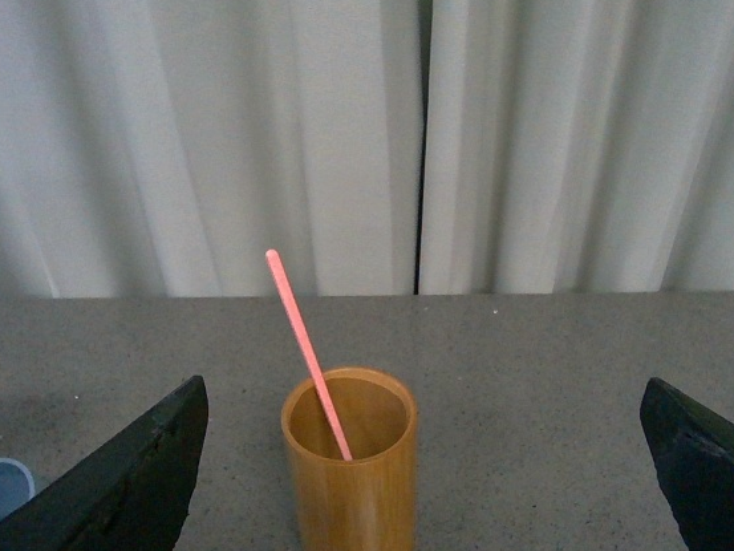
How far away from the viewer does the spot at (290, 71) sit?
56.3 centimetres
Tell me by how much the spot at (367, 240) is farther from the camera than the spot at (522, 361).
8.3 centimetres
I'd like the distance from the camera to the spot at (246, 198).
61.0 centimetres
